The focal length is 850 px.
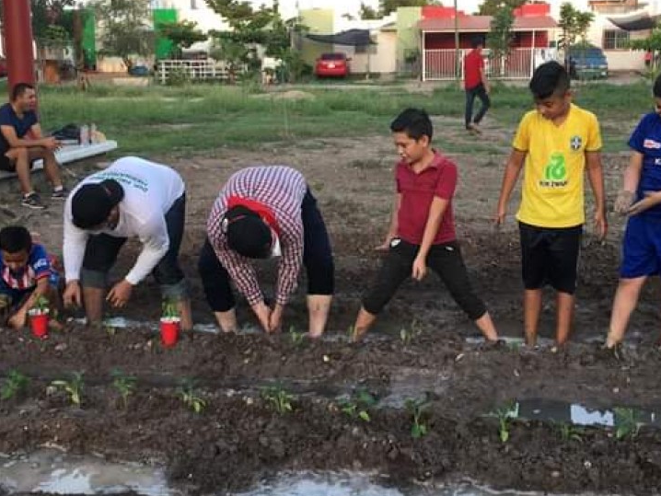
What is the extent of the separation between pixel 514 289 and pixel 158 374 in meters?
2.63

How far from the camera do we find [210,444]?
3.64 m

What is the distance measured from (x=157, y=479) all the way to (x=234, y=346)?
1.27m

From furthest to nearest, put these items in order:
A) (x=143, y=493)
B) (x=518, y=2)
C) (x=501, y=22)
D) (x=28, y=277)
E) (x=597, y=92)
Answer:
(x=518, y=2)
(x=501, y=22)
(x=597, y=92)
(x=28, y=277)
(x=143, y=493)

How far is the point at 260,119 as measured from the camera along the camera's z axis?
1790 cm

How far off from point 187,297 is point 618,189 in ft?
19.1

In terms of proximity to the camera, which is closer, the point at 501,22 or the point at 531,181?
the point at 531,181

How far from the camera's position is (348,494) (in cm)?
335

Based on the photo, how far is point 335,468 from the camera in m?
3.53

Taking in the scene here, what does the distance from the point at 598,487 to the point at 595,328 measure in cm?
205

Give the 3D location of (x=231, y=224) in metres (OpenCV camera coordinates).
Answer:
(-0.45, -0.10, 3.84)

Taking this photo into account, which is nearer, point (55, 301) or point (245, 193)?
point (245, 193)

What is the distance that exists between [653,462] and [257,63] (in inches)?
1598

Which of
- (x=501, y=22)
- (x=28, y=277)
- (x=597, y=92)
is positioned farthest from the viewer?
(x=501, y=22)

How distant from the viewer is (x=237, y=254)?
430 cm

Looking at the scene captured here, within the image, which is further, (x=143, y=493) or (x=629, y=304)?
(x=629, y=304)

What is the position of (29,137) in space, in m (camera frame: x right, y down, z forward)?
(-3.05, -1.12, 8.64)

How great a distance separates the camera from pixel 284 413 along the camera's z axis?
12.8 ft

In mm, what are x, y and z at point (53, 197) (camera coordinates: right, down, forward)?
(-2873, -526, 8854)

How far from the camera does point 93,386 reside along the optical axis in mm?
4332

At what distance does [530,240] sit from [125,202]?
2.12m

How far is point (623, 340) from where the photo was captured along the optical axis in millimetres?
4947

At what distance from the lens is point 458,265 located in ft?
15.0
